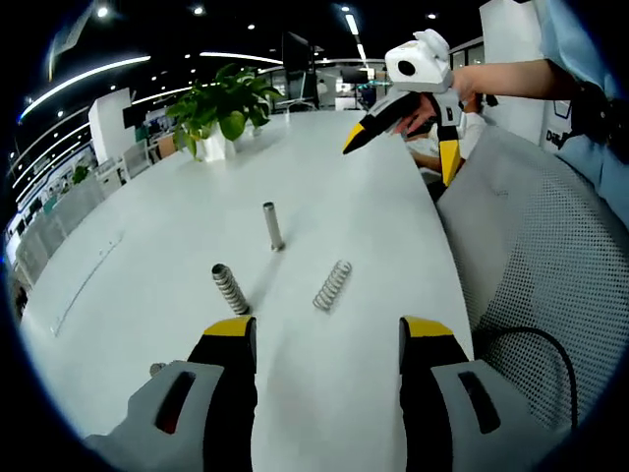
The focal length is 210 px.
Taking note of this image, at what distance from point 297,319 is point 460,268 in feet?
0.628

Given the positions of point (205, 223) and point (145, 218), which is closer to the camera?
point (205, 223)

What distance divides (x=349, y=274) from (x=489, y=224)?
0.569 feet

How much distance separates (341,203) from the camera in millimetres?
311

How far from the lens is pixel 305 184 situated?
1.224 ft

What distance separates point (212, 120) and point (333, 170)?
1.236 ft

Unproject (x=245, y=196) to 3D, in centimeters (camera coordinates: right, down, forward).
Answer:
(-13.9, -6.1, 35.5)

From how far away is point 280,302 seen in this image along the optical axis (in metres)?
0.180

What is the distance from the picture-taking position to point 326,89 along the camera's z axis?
4.696 m

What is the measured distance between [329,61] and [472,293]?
256.67 inches

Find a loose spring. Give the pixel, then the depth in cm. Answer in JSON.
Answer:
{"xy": [332, 286], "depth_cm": 18.3}

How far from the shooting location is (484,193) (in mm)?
199

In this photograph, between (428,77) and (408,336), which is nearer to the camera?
(408,336)

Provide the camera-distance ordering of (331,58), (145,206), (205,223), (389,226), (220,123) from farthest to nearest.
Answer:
(331,58) → (220,123) → (145,206) → (205,223) → (389,226)

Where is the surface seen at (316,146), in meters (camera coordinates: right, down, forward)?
(-0.016, -0.253, 0.591)

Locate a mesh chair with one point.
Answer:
(549,294)

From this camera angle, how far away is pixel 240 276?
206 millimetres

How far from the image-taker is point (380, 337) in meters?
0.146

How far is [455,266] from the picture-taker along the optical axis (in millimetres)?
194
